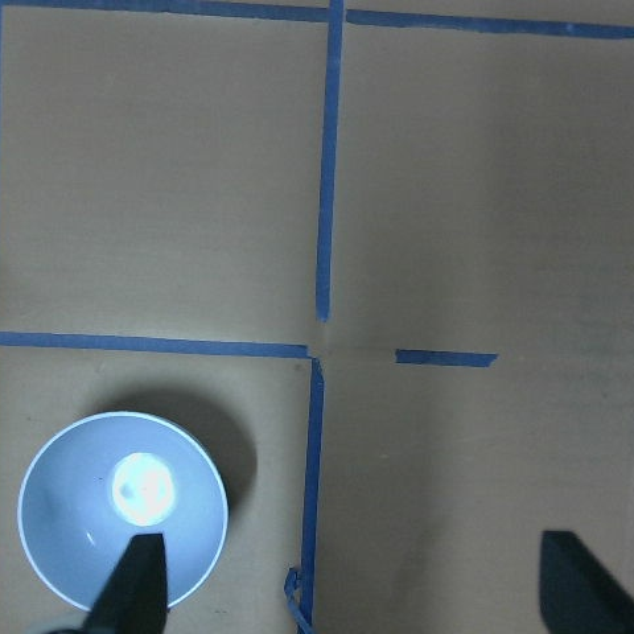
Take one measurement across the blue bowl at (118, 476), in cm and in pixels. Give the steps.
Real size ≈ 13.6 cm
Edge pixels: (17, 514), (226, 505)
Size in the image = √((226 − 17)² + (514 − 505)²) = 209 px
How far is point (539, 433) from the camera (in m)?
0.450
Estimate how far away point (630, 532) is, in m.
0.454
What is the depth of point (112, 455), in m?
0.441
